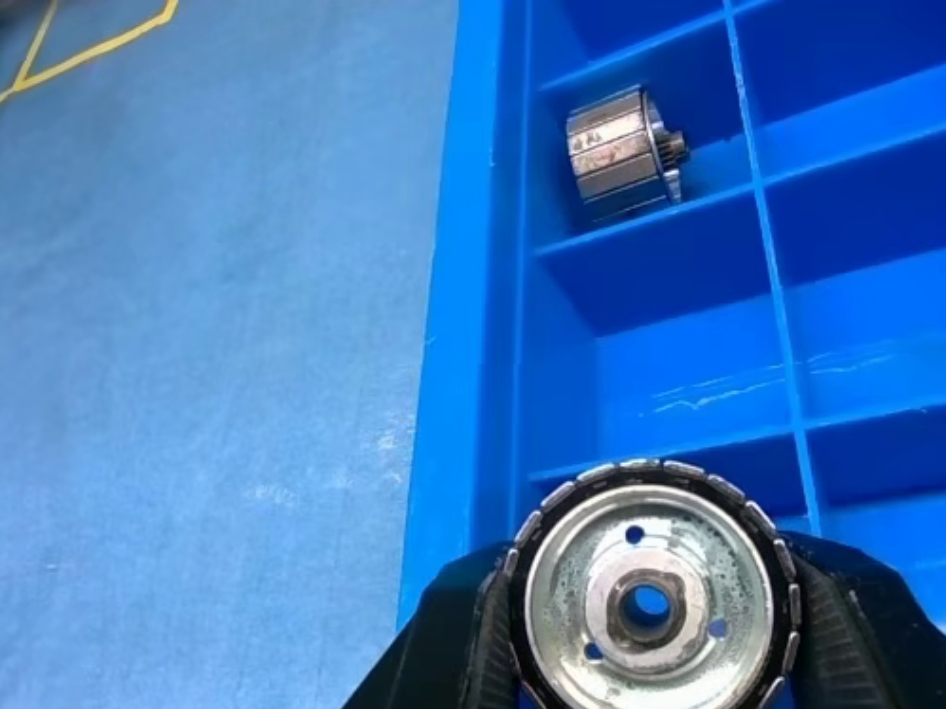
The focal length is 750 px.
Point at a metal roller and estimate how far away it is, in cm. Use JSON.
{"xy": [624, 156], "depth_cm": 18.0}
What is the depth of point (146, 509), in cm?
25.3
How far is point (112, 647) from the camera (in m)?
0.233
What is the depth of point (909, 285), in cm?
16.9
